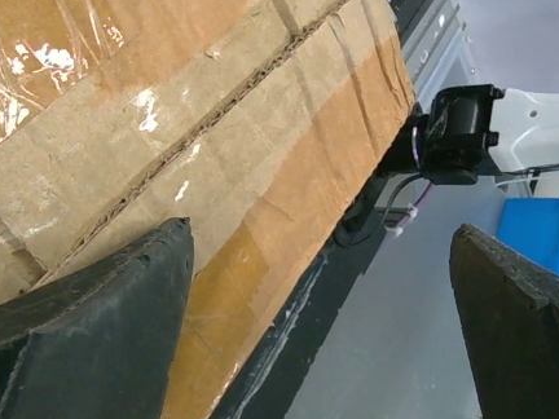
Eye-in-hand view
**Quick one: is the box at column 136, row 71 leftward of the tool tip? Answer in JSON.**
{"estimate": true}

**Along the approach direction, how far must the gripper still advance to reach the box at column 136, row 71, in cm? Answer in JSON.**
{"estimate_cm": 2.8}

